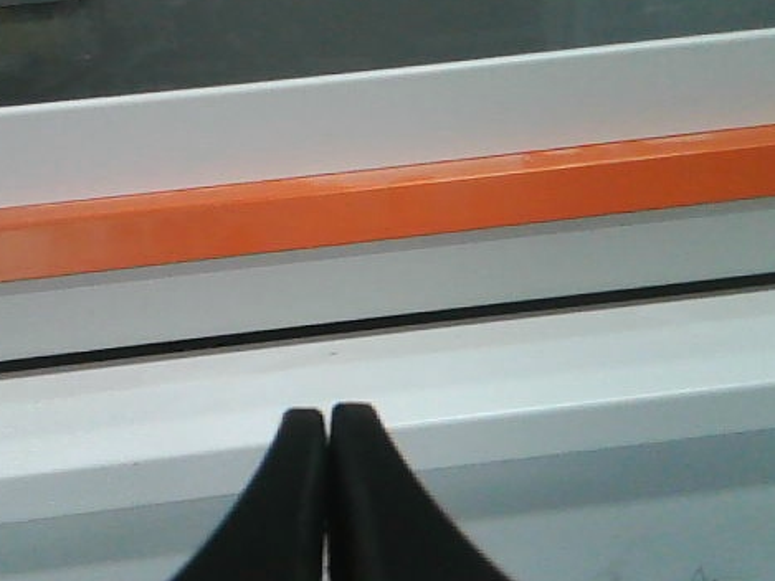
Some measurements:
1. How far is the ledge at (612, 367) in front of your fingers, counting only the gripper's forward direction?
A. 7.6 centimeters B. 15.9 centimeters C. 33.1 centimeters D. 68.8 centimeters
B
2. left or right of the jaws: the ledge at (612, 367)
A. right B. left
A
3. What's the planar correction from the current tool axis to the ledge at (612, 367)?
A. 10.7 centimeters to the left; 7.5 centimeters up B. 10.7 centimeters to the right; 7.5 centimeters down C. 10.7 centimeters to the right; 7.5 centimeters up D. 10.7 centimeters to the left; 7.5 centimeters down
B
